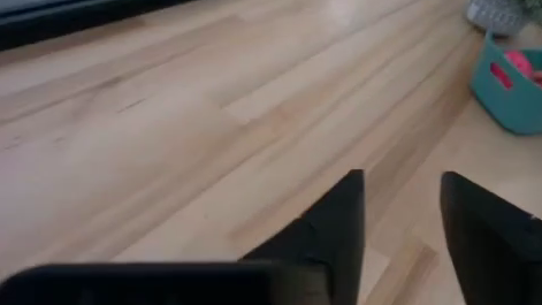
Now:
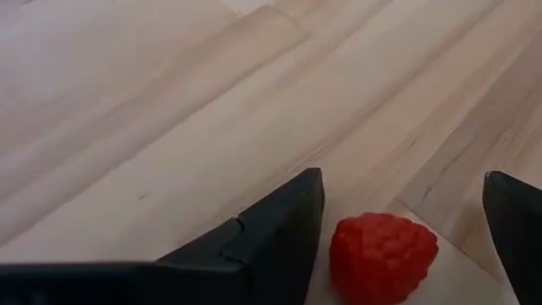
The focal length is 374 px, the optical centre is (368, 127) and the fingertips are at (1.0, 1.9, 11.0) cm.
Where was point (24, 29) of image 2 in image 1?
[123, 129]
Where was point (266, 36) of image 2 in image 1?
[258, 135]
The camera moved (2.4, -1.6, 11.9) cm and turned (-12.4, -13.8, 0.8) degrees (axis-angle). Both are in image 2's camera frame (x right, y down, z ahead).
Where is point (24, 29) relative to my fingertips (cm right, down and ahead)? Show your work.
In image 1: (123, 129)
Lens distortion: small
Without the rotation = (123, 129) rotated by (12.4, 13.8, -0.8) degrees = (232, 54)
Parallax in x = 232 - 24 = 208 px
Pixels from centre = 232 - 368 = -136 px
Depth = (focal length * move right - pixels from centre * move ahead) / parallax = (374 * 2.4 - (-136) * 11.9) / 208 = (897.6 - (-1618.4)) / 208 = 2516 / 208 = 12.1 cm
Right of the camera: about -11.3 cm
Down from the camera: about -3.2 cm
Offset = (right, down, depth) - fingertips = (-11.3, -3.2, 12.1) - (1.0, 1.9, 11.0) = (-12.3, -5.1, 1.1) cm
Would the fingertips close on that exact spot? no
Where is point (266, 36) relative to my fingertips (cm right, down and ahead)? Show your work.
In image 1: (258, 135)
Lens distortion: small
Without the rotation = (258, 135) rotated by (12.4, 13.8, -0.8) degrees = (350, 55)
Parallax in x = 350 - 266 = 84 px
Pixels from centre = 350 - 368 = -18 px
Depth = (focal length * move right - pixels from centre * move ahead) / parallax = (374 * 2.4 - (-18) * 11.9) / 84 = (897.6 - (-214.2)) / 84 = 1111.8 / 84 = 13.2 cm
Right of the camera = (x - centre x) * depth / focal length = (266 - 368) * 13.2 / 374 = -3.6 cm
Down from the camera = (y - centre y) * depth / focal length = (36 - 127) * 13.2 / 374 = -3.2 cm
Offset = (right, down, depth) - fingertips = (-3.6, -3.2, 13.2) - (1.0, 1.9, 11.0) = (-4.6, -5.1, 2.2) cm
Would the fingertips close on that exact spot? no
